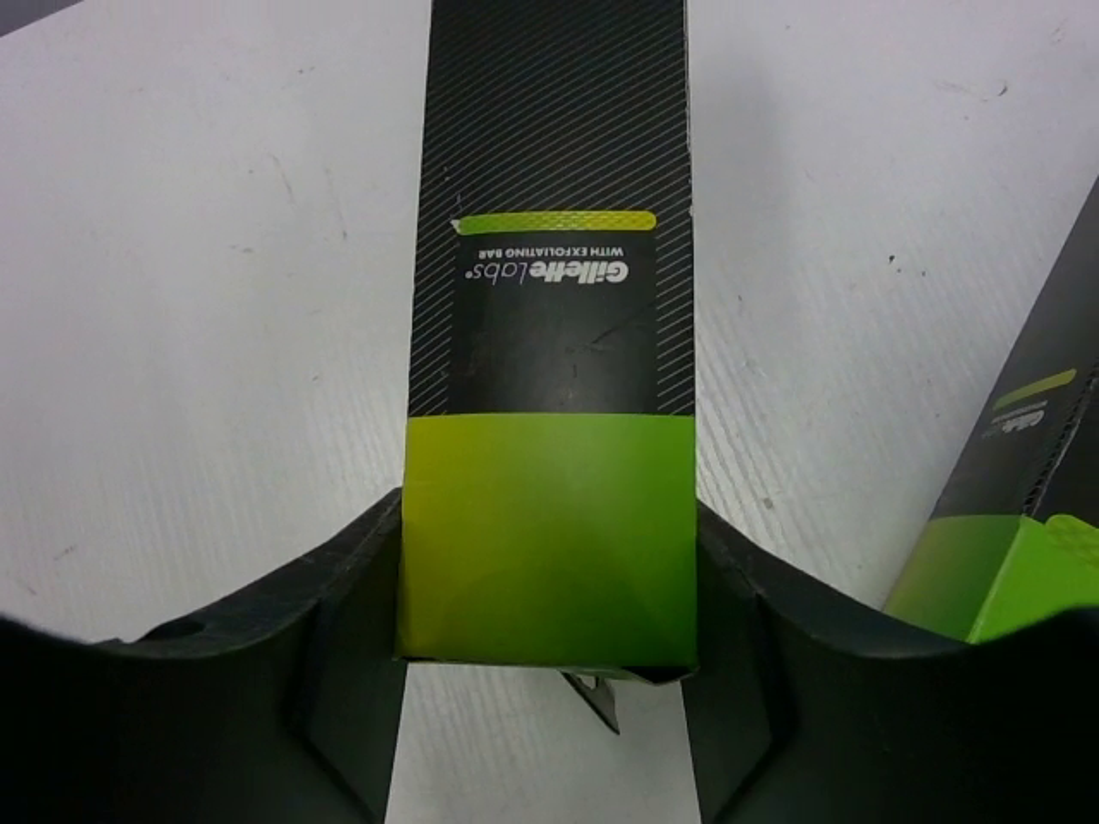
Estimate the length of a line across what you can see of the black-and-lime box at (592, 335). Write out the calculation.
Real span ~ 5.2 cm
Opposite edges: (412, 335), (692, 335)
Apparent span = 692 - 412 = 280 px
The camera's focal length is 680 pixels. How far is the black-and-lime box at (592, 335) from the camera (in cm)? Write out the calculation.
Distance = focal length * real span / apparent span = 680 * 5.2 / 280 = 12.6 cm
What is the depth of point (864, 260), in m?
0.216
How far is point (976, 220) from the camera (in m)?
0.213
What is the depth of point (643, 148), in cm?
12.9
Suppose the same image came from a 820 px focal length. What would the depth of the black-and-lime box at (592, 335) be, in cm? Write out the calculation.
Distance = focal length * real span / apparent span = 820 * 5.2 / 280 = 15.2 cm
